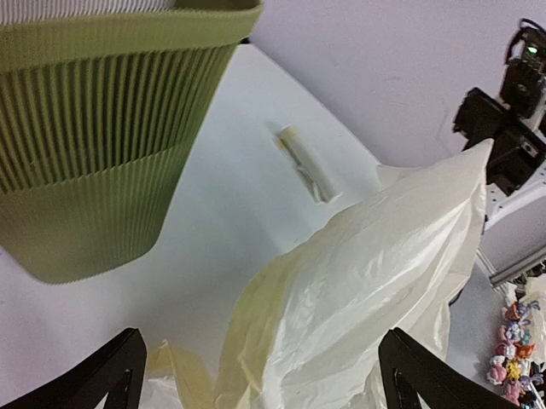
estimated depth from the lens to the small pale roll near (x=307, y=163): 54 centimetres
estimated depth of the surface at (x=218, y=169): 47 centimetres
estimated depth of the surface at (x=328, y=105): 78 centimetres
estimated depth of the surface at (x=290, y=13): 73 centimetres
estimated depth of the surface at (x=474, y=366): 42 centimetres
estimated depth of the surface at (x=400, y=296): 16 centimetres
